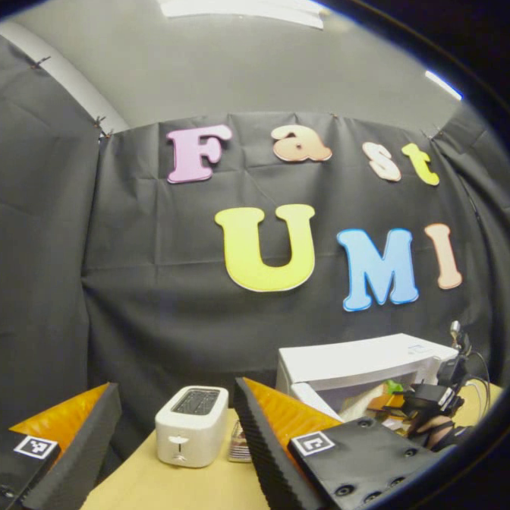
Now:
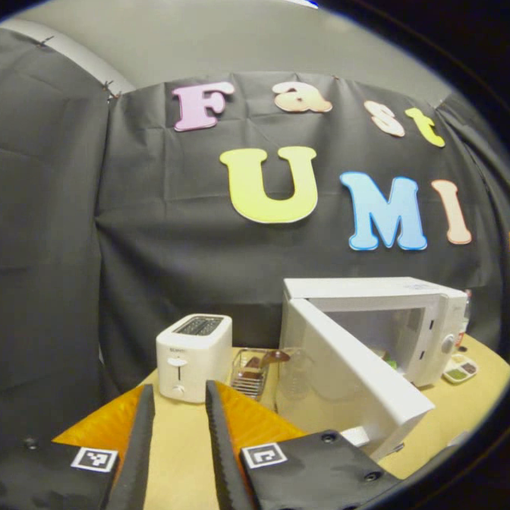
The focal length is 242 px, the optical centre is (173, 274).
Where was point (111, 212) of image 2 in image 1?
[99, 273]
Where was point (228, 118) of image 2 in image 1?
[224, 169]
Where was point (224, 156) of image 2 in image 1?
[219, 216]
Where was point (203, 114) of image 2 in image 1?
[198, 163]
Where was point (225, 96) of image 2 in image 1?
[222, 142]
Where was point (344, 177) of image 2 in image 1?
[341, 236]
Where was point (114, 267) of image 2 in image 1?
[103, 332]
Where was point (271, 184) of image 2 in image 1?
[267, 249]
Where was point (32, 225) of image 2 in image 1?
[16, 288]
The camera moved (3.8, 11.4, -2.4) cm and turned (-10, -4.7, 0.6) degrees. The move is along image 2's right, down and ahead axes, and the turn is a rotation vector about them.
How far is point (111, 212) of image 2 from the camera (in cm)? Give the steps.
Match in image 1: (99, 273)
Lens distortion: too large to triangulate
Estimated depth ≈ 88.3 cm
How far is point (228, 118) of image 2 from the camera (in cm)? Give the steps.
Match in image 1: (224, 169)
Lens distortion: too large to triangulate
Estimated depth ≈ 77.2 cm
